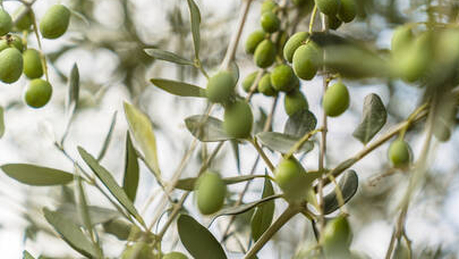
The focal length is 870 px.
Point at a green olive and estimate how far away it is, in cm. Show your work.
Location: (210, 192)
Edges: (209, 214), (211, 172)
Apparent span = sqrt((211 - 209)^2 + (214 - 172)^2) = 42 px
Physical span: about 1.9 cm
Distance = focal length * physical span / apparent span = 870 * 1.9 / 42 = 39.4 cm
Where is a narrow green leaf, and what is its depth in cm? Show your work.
Location: (110, 183)
Edges: (78, 147), (142, 222)
Apparent span = sqrt((142 - 78)^2 + (222 - 147)^2) = 99 px
Physical span: about 4.9 cm
Distance = focal length * physical span / apparent span = 870 * 4.9 / 99 = 43.1 cm
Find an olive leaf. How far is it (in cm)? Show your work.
Location: (371, 118)
Edges: (363, 143), (377, 95)
Apparent span = sqrt((377 - 363)^2 + (143 - 95)^2) = 50 px
Physical span: about 2.7 cm
Distance = focal length * physical span / apparent span = 870 * 2.7 / 50 = 47.0 cm
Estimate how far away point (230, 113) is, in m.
0.394
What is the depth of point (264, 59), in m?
0.496
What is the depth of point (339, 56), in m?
0.313
